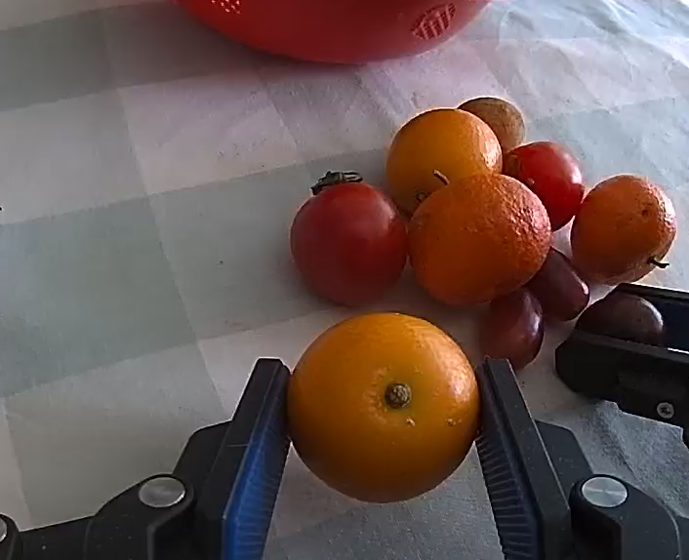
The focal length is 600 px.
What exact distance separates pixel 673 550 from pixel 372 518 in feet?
0.274

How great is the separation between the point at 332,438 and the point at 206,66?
16.7cm

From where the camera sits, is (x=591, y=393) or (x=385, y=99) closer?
(x=591, y=393)

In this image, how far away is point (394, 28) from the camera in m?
0.200

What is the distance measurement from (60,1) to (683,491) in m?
0.304

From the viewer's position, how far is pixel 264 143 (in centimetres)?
20.2

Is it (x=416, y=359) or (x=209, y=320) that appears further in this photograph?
(x=209, y=320)

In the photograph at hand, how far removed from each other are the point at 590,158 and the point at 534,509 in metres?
0.195

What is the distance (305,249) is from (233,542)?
93mm

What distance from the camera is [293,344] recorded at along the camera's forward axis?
0.160 metres

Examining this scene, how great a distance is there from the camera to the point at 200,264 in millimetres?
168

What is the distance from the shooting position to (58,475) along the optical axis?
0.412 ft

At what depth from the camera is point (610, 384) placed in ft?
0.509

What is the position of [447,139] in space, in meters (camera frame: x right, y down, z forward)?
(0.031, -0.043, 0.178)

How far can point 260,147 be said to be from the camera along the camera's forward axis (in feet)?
0.657

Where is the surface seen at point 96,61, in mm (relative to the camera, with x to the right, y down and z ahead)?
(-97, -82, 208)

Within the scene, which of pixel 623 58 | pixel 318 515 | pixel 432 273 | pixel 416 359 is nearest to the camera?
pixel 416 359

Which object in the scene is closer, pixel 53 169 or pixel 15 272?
pixel 15 272

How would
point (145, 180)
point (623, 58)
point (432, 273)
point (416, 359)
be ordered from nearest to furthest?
point (416, 359), point (432, 273), point (145, 180), point (623, 58)

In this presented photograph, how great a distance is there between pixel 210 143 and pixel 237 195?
0.025 meters

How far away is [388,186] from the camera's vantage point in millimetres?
192

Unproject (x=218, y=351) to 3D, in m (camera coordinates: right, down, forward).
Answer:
(-0.033, 0.019, 0.154)

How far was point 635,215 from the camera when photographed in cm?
17.1
